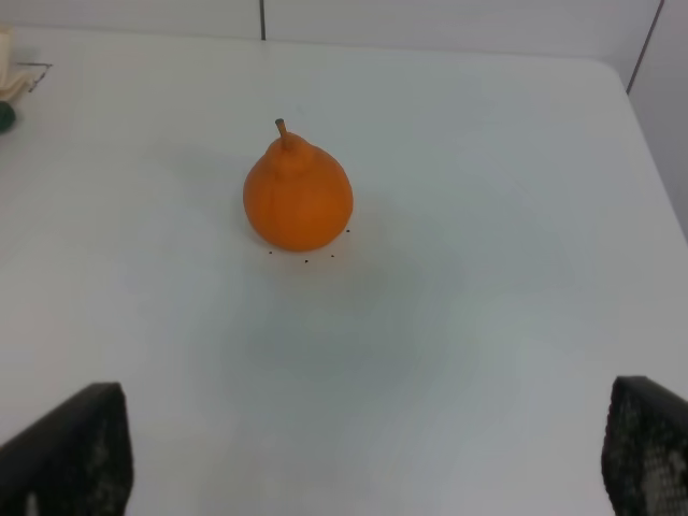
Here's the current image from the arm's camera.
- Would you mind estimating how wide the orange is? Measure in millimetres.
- 82 millimetres
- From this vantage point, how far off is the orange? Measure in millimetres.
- 462 millimetres
